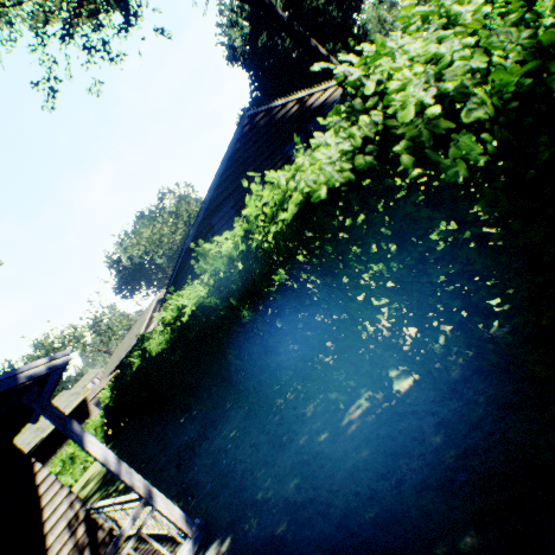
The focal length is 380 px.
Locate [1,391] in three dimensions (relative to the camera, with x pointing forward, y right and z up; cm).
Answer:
(482, -375, -155)

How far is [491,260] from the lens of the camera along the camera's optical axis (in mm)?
2729

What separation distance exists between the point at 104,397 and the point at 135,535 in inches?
891

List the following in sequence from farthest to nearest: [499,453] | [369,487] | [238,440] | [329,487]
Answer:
1. [238,440]
2. [329,487]
3. [369,487]
4. [499,453]

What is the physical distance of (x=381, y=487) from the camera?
389 cm

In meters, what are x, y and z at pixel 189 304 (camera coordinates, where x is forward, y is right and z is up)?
(5.90, -1.41, -0.43)

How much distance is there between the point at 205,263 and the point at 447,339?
133 inches

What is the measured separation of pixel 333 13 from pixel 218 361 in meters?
71.2

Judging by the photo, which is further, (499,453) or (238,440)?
(238,440)

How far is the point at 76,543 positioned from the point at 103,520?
761mm

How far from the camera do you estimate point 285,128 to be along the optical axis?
17.9m

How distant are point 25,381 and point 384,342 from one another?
480 cm

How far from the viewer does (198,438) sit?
10.4 m

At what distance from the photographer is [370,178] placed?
283 cm

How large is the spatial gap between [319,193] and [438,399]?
3.04m

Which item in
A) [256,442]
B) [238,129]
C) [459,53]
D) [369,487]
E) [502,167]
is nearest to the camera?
[459,53]

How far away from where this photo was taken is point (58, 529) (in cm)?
846

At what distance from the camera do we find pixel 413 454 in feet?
12.9

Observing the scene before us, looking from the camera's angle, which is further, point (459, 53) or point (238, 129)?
point (238, 129)

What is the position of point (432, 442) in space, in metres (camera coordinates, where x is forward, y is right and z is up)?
(3.86, 1.55, -1.67)

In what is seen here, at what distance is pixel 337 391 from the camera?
5.45 metres

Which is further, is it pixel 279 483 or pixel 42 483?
pixel 42 483

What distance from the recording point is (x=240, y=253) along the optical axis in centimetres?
463
